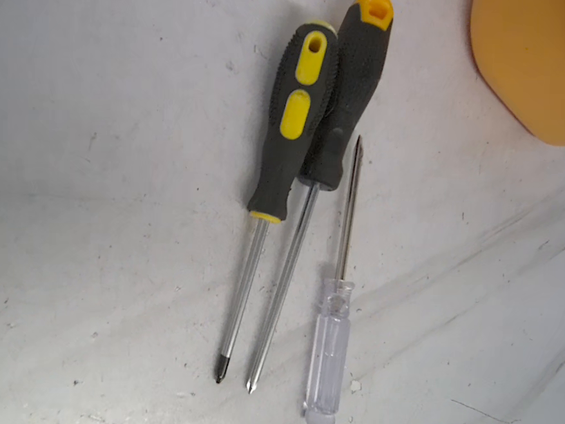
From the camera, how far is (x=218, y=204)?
19.5cm

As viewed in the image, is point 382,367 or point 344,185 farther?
point 382,367

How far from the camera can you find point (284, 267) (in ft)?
0.715

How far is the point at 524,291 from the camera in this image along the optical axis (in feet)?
1.227

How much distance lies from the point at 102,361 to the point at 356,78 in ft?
0.526

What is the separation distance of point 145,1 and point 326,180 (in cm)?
10.6

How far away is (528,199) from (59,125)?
336mm

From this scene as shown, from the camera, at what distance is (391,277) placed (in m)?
0.274

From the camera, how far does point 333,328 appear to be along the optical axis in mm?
232

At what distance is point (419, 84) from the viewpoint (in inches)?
11.01

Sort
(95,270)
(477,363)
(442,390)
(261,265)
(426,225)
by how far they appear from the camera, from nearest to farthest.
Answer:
(95,270)
(261,265)
(426,225)
(442,390)
(477,363)

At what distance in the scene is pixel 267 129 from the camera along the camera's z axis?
211mm

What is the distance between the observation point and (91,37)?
6.20 inches

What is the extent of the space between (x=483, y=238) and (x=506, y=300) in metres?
0.058

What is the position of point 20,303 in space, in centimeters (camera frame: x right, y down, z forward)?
(-9.6, 3.1, 14.1)

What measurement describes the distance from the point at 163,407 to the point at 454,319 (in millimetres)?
214

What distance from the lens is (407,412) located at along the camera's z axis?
292 millimetres

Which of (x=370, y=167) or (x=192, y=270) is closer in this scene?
(x=192, y=270)

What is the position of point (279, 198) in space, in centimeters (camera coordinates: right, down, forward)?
(-0.3, -0.5, 19.8)

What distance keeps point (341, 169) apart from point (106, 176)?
0.110 metres

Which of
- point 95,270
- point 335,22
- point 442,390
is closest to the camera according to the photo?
point 95,270

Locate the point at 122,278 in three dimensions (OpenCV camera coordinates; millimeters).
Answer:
(-65, 25, 167)

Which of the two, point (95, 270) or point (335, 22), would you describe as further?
point (335, 22)
